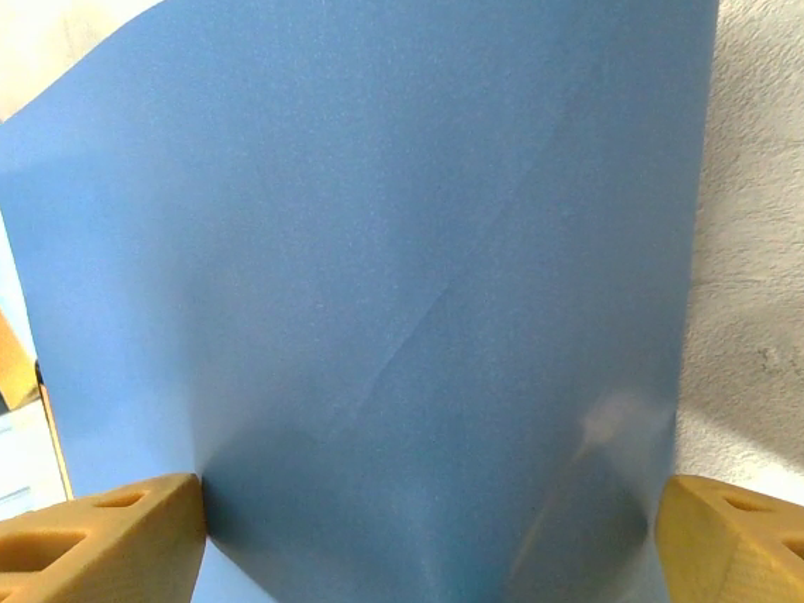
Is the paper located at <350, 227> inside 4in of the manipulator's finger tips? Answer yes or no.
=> yes
